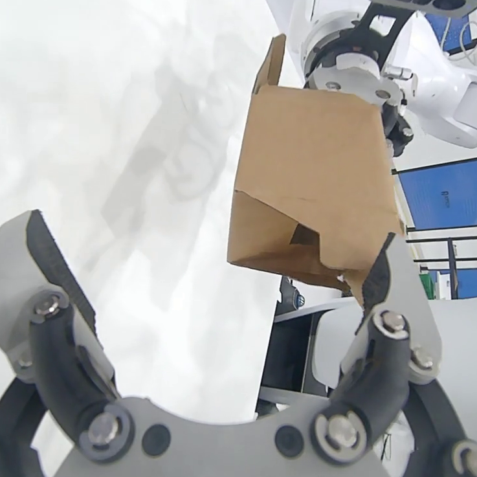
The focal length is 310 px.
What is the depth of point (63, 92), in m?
0.233
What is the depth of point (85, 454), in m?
0.052
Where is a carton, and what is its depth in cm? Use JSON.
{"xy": [312, 172], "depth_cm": 15.6}
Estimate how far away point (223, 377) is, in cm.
35.7
